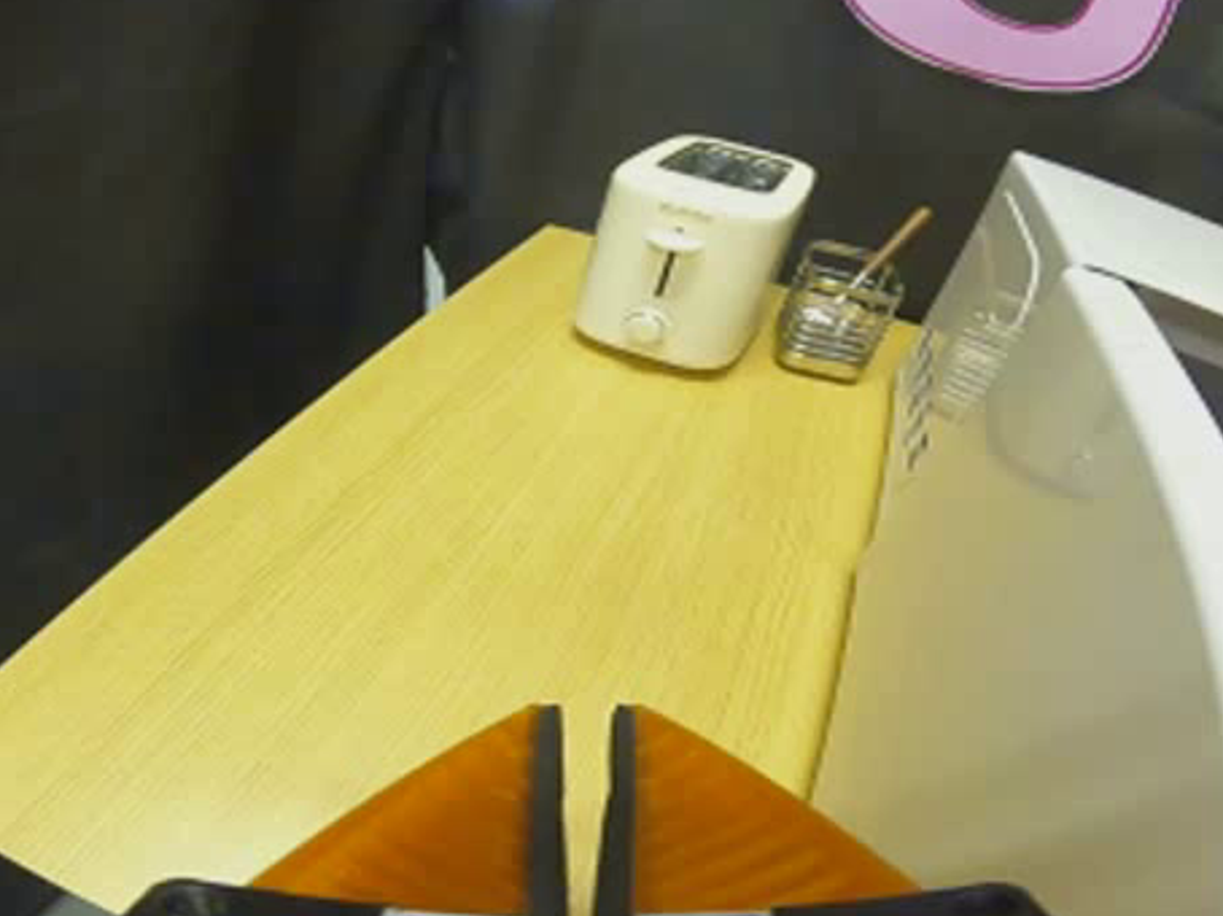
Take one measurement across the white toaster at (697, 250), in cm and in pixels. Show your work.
Physical size: about 12.7 cm
Edges: (599, 218), (776, 277)
Apparent size = sqrt((776 - 599)^2 + (277 - 218)^2) = 187 px
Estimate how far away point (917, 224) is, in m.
0.660
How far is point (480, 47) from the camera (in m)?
0.697
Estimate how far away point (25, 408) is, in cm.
46.1
